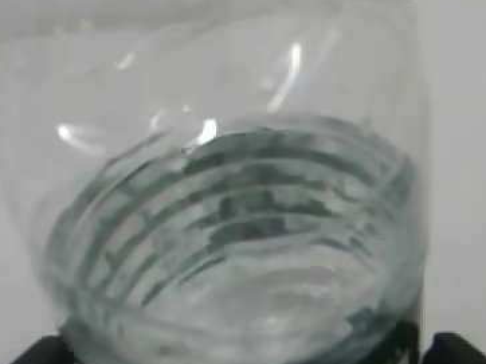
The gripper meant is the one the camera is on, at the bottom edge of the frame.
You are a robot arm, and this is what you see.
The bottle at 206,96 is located 20.0cm from the end effector's fingertips.
